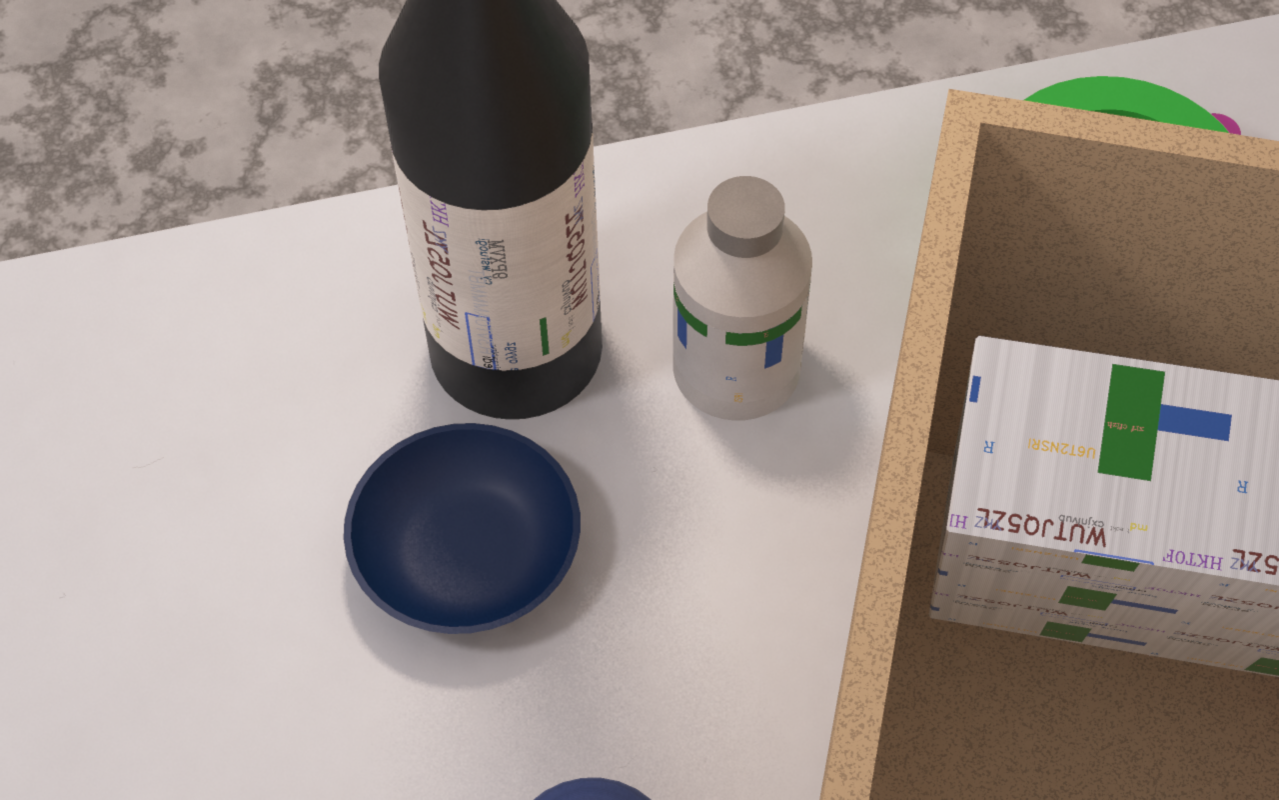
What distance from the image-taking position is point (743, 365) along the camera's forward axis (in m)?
0.830

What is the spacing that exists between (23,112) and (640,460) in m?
1.439

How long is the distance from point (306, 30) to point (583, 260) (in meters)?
1.440

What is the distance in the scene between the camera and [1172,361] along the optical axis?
2.501 feet

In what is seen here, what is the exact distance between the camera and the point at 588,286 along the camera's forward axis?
82.0cm

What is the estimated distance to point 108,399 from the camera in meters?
0.876

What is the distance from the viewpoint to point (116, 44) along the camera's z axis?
2.152 m

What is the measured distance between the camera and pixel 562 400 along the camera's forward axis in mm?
868

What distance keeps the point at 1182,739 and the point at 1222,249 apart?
0.669ft

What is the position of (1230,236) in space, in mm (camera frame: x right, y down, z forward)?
(202, -56, 693)

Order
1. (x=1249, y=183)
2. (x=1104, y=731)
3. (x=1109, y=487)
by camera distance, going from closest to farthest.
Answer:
(x=1109, y=487)
(x=1249, y=183)
(x=1104, y=731)

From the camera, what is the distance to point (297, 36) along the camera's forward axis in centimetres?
215.6

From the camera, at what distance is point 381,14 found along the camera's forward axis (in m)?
2.171

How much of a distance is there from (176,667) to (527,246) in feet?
0.732

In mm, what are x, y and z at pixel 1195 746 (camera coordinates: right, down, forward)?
(216, 134, 786)

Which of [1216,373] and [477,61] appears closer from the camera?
[1216,373]

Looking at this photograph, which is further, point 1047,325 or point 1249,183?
point 1047,325

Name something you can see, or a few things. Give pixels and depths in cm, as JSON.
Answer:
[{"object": "bowl", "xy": [462, 528], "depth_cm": 83.8}]
